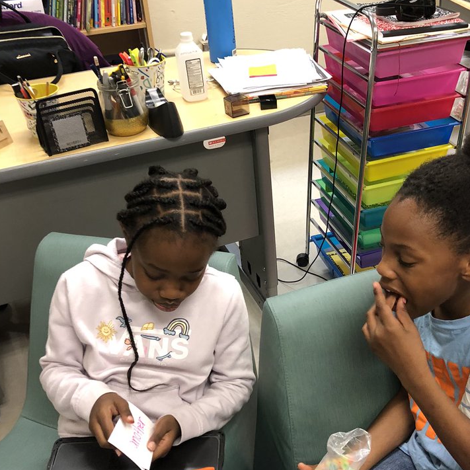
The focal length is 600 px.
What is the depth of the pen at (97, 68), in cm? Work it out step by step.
Opposite edges: (96, 55), (99, 81)
Real size across the view ≈ 7.0 cm
Apparent size = √((99 - 96)² + (81 - 55)²) = 26 px
Distance from the camera = focal length · real size / apparent size = 600 · 7.0 / 26 = 161.5 cm
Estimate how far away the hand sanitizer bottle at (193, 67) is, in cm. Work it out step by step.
Opposite edges: (185, 31), (195, 102)
Real size across the view ≈ 21.3 cm
Apparent size = √((195 - 185)² + (102 - 31)²) = 72 px
Distance from the camera = focal length · real size / apparent size = 600 · 21.3 / 72 = 177.5 cm
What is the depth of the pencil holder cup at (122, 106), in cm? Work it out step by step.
Opposite edges: (122, 78), (122, 137)
Real size across the view ≈ 16.1 cm
Apparent size = 137 - 78 = 59 px
Distance from the camera = focal length · real size / apparent size = 600 · 16.1 / 59 = 163.7 cm
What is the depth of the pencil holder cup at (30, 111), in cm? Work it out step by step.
Opposite edges: (36, 80), (36, 136)
Real size across the view ≈ 15.0 cm
Apparent size = 136 - 80 = 56 px
Distance from the camera = focal length · real size / apparent size = 600 · 15.0 / 56 = 160.7 cm
